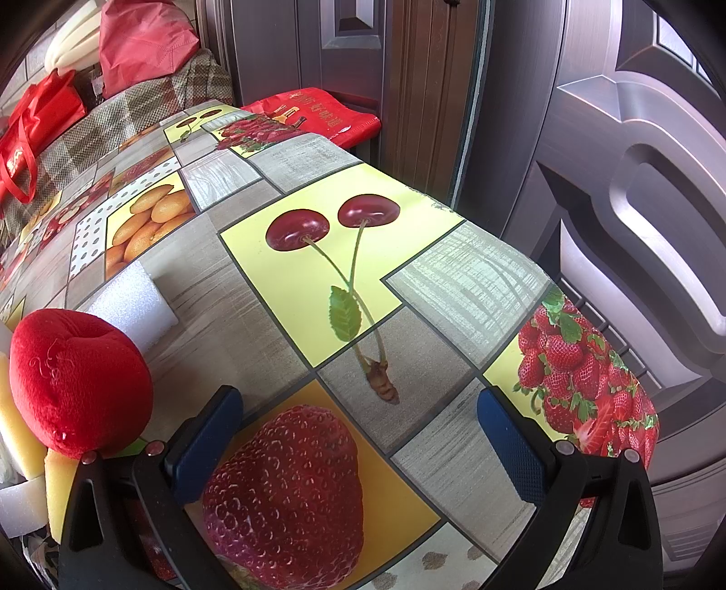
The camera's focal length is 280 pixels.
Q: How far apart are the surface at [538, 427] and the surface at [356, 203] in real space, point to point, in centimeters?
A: Roughly 16.1 cm in a straight line.
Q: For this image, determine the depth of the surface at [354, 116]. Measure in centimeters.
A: 49.4 cm.
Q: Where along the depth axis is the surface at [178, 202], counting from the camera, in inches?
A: That's 7.6 in.
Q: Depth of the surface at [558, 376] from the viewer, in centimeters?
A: The depth is 10.8 cm.
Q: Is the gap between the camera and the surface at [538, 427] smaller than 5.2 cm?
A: No.
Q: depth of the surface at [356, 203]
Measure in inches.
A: Looks like 6.9 in.
